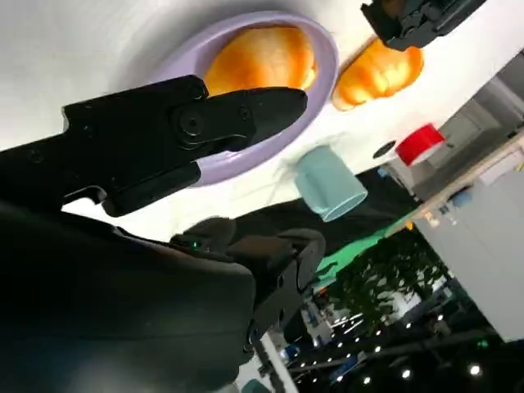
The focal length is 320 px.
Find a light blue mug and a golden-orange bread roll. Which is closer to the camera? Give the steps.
Light blue mug: at (330, 188), depth ≈ 46.0 cm
Golden-orange bread roll: at (264, 56), depth ≈ 21.9 cm
Compare the depths: 21.9 < 46.0
Closer to the camera: golden-orange bread roll
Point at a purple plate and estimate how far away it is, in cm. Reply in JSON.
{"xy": [193, 57], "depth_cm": 21.1}
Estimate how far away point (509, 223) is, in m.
2.067
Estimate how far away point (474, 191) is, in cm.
217.8
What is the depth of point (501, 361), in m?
3.712
